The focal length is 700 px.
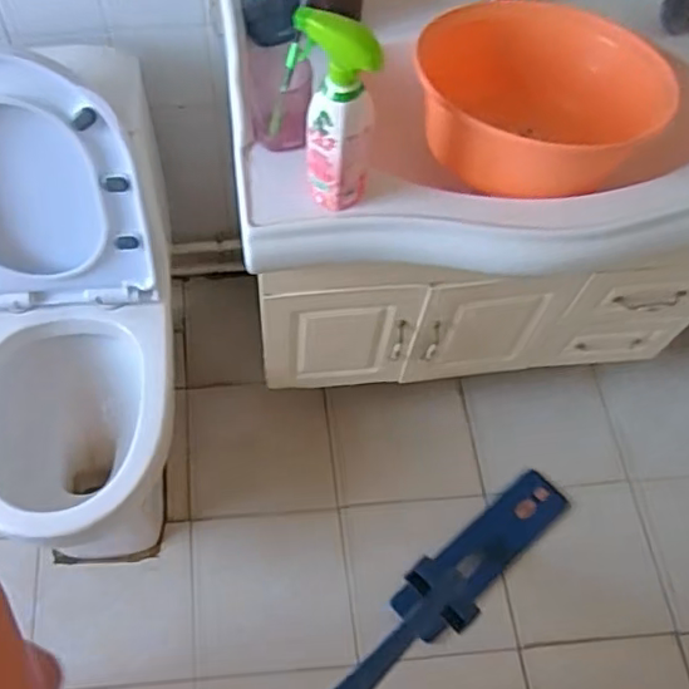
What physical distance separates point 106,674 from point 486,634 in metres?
0.702

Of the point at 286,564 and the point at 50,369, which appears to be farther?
the point at 286,564

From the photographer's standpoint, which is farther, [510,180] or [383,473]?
[383,473]

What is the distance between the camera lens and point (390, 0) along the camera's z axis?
1117 mm

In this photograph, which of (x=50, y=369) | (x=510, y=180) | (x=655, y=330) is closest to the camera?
(x=510, y=180)

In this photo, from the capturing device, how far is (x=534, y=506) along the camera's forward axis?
4.613ft

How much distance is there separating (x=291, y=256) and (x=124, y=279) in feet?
1.170

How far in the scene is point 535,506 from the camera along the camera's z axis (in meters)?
1.405

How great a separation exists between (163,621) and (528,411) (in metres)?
0.836

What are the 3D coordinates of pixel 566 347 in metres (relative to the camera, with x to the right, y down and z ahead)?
(0.397, 0.017, 1.321)

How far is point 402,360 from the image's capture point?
1.248m

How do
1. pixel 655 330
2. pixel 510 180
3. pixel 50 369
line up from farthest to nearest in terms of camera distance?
1. pixel 655 330
2. pixel 50 369
3. pixel 510 180

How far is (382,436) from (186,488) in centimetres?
41.7

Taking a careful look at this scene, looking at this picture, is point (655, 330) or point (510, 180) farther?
point (655, 330)

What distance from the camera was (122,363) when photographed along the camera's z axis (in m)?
1.185

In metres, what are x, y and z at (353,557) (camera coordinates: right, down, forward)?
(0.011, 0.423, 1.332)

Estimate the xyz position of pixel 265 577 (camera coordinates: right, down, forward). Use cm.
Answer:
(-15.8, 45.9, 131.0)

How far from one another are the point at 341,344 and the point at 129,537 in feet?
1.890

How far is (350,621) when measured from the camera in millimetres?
1264

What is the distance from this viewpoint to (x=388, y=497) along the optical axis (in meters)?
1.405

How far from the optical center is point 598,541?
1.346 metres

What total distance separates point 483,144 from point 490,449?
0.750 meters

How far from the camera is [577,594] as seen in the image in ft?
4.354
